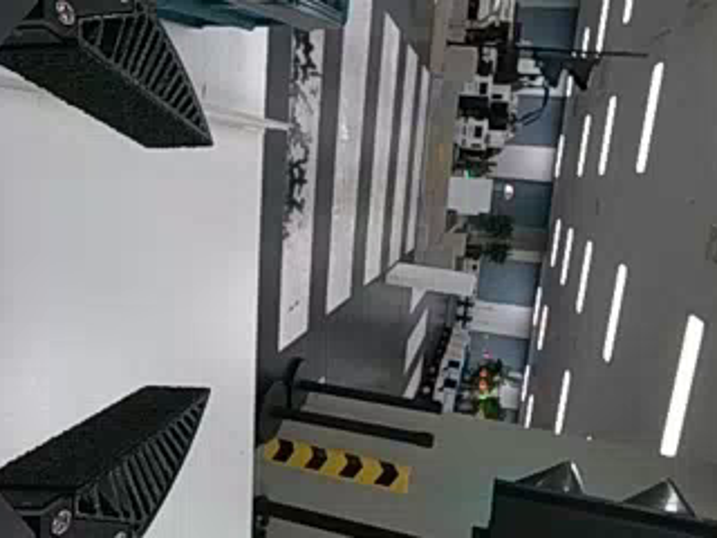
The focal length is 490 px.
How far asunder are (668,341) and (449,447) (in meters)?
2.689

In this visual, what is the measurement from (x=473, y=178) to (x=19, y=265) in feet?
28.461

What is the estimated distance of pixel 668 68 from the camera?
201.33 inches

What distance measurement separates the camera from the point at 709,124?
392.9 cm

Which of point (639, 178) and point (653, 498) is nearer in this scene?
point (653, 498)

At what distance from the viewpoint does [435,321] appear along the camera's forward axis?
34.461 ft

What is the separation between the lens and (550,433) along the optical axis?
290.4 cm

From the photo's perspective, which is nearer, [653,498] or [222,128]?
[222,128]

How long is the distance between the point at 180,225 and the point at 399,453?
241.8 cm

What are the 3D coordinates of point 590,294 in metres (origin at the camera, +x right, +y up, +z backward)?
(3.718, -0.413, -7.601)

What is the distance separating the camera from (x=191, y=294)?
21.62 inches

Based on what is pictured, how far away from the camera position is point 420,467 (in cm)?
254.6

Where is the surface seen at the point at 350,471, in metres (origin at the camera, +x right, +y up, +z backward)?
(-0.037, -1.029, -2.466)

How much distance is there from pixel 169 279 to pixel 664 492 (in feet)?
6.262

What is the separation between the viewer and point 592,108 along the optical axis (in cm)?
929.2

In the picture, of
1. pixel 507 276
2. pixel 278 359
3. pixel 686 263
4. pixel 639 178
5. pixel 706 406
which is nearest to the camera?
pixel 278 359

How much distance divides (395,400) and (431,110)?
15.267 ft

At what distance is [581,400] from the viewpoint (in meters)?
7.162

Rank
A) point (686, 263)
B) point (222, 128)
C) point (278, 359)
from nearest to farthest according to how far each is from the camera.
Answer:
1. point (222, 128)
2. point (278, 359)
3. point (686, 263)

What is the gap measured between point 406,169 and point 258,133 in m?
4.819

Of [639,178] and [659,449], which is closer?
[659,449]

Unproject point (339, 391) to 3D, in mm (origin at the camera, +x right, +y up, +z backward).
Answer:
(-110, -727, -2903)

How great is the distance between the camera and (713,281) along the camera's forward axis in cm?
345.9
